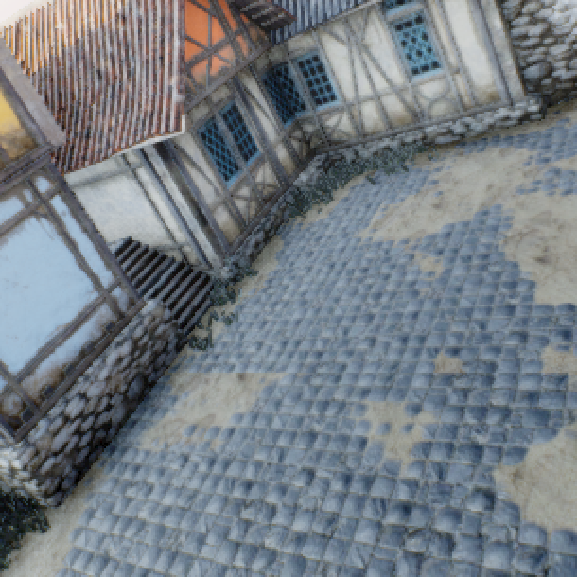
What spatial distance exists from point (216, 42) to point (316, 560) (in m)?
9.21

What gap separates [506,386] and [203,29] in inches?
330

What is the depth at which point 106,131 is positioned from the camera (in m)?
10.6

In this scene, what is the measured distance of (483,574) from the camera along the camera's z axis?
544cm

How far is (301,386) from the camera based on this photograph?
8.46 metres

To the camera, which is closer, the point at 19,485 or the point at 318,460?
the point at 318,460

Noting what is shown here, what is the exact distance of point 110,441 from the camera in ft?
30.9

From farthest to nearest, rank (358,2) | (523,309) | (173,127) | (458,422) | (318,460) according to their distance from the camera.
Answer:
(358,2), (173,127), (523,309), (318,460), (458,422)

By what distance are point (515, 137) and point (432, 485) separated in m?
7.89

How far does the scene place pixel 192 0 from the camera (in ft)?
35.5

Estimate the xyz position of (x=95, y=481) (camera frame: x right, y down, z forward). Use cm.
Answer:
(-273, 265, 878)

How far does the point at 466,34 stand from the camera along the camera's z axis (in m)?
11.5

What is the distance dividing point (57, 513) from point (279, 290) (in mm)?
4854

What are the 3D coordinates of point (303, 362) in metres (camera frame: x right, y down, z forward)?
(0.19, 1.01, 8.88)

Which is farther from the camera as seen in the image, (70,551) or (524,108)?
(524,108)

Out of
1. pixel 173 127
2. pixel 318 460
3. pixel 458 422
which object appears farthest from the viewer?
pixel 173 127

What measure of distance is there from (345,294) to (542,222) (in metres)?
3.14

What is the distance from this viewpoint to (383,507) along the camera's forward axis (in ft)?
20.9

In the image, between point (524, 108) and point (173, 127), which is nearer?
point (173, 127)

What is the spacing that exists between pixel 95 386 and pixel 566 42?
10.6 meters

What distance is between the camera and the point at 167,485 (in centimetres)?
806

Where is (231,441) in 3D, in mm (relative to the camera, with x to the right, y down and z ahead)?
(-764, 1952, 8188)

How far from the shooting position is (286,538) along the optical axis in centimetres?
660
